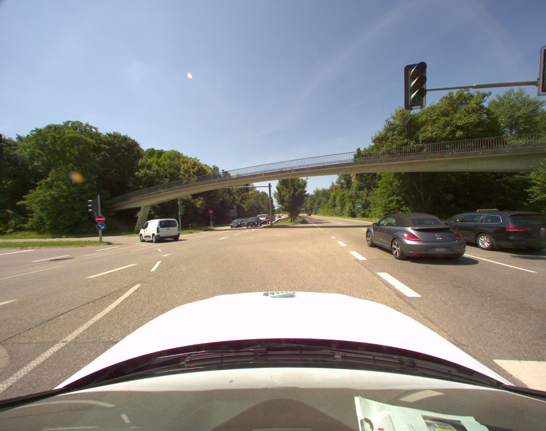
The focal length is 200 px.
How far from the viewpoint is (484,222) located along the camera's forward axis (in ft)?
25.8

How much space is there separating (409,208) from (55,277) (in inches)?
1270

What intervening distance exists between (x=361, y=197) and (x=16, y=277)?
42.7 metres

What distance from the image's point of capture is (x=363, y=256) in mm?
7167

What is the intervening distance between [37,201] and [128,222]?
11719mm

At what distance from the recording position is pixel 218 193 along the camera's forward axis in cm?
5199

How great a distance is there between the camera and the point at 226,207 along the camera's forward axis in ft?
182

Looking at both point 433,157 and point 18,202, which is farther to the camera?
point 18,202

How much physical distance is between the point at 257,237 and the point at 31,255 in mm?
13792

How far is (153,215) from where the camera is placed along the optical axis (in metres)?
37.2

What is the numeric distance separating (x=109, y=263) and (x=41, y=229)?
41582 millimetres

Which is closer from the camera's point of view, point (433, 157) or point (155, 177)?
point (433, 157)

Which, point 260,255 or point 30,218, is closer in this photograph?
point 260,255

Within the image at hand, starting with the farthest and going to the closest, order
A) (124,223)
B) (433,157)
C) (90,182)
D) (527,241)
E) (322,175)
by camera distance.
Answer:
1. (124,223)
2. (90,182)
3. (322,175)
4. (433,157)
5. (527,241)

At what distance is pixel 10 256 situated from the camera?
12619 millimetres

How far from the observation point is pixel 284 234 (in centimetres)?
1622

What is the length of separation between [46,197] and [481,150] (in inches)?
2042

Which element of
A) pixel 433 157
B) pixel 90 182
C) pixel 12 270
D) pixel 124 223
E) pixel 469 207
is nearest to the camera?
pixel 12 270

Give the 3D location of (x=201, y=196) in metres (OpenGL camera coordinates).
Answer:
(-17.03, 4.03, -46.47)

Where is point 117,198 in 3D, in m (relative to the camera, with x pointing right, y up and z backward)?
(-31.30, 2.98, -40.09)

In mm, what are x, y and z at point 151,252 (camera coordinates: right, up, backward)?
(-6273, -1907, -10273)

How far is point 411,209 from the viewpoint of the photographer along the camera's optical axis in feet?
86.3

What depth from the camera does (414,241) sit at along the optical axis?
19.3 feet
